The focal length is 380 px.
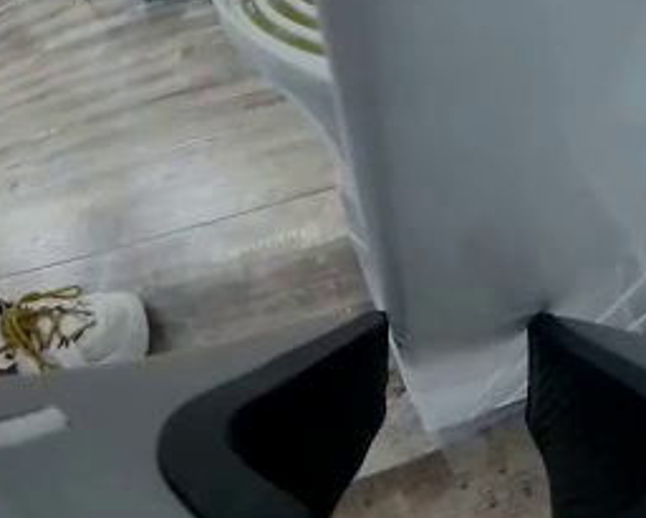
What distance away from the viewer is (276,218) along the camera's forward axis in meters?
0.599

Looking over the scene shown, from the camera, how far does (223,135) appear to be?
2.351 feet

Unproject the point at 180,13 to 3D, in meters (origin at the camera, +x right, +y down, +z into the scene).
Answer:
(-0.488, -0.702, 1.043)

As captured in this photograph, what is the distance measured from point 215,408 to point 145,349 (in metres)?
0.526

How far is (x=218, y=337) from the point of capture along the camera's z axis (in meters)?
0.531

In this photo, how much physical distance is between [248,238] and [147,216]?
0.197 m

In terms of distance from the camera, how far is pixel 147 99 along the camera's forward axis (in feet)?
2.721

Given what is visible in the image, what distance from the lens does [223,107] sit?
76.0 centimetres

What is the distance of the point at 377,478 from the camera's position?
41.5 centimetres

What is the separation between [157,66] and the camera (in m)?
0.898

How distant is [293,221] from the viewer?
1.935 feet

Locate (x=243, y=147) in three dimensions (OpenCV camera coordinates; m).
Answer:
(-0.149, -0.191, 0.690)

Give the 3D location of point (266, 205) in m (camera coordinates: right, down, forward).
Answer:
(-0.089, -0.080, 0.615)

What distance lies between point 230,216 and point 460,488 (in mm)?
476

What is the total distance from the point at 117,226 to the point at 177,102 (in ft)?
1.014

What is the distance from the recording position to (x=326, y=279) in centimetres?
53.4
